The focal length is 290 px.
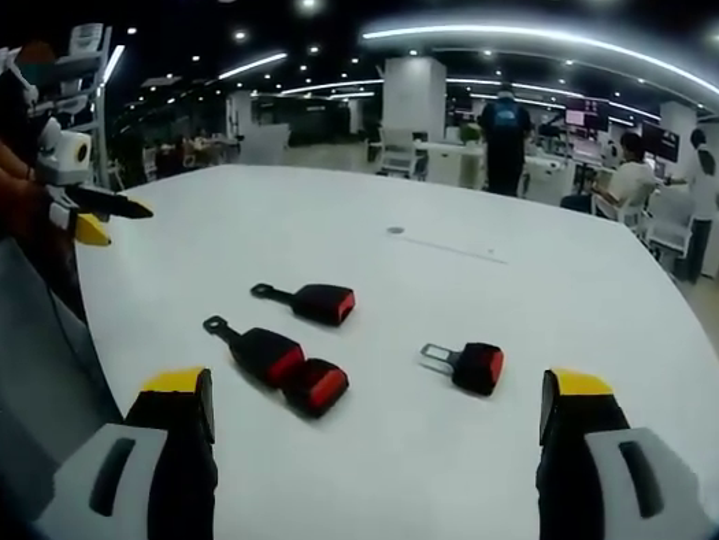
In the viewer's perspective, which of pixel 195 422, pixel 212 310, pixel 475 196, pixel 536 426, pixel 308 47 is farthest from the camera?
pixel 308 47

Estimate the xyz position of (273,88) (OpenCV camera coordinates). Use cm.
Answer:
(-199.3, -406.5, 543.1)

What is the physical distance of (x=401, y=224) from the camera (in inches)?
28.51

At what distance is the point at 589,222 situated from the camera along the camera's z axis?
0.81 m

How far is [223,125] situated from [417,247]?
6.39m

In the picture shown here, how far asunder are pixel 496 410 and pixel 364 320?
0.661 ft

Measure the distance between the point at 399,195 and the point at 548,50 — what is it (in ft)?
15.32

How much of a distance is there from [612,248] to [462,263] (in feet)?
1.77

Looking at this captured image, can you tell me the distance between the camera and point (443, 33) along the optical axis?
3.49 meters

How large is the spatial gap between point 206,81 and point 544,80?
6.94 metres

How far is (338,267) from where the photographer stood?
51.0 centimetres

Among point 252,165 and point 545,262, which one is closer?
point 545,262

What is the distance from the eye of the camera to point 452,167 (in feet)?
9.50

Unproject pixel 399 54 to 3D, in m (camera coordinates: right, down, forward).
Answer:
(0.747, -4.127, 4.417)

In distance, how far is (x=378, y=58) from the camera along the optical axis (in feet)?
15.54

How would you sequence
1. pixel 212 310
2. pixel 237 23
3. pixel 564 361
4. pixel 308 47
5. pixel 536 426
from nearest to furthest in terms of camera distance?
pixel 536 426, pixel 564 361, pixel 212 310, pixel 237 23, pixel 308 47

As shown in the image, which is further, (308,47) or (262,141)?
(308,47)

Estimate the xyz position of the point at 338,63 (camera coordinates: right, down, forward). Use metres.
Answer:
(-0.466, -4.347, 5.020)

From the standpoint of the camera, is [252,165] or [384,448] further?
[252,165]

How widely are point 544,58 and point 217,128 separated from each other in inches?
259.48

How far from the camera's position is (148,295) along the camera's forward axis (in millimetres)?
401

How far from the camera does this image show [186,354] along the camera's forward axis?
0.975 feet

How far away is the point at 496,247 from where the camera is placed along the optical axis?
0.60m
